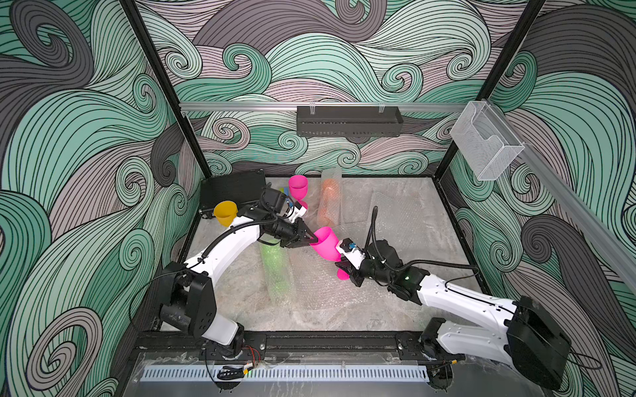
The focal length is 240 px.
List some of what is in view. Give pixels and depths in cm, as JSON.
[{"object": "black case box", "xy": [248, 187], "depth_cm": 120.4}]
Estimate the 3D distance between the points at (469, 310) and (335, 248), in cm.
34.9
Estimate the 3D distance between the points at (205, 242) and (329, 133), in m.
0.700
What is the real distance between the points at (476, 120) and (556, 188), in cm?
40.3
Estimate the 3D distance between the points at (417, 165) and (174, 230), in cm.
117.1
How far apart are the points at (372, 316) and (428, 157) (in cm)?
80.7
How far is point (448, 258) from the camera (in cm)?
95.2
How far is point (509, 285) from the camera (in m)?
0.830
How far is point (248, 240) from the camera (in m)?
0.555
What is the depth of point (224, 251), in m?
0.496
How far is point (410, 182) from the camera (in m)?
1.216
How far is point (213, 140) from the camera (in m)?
1.126
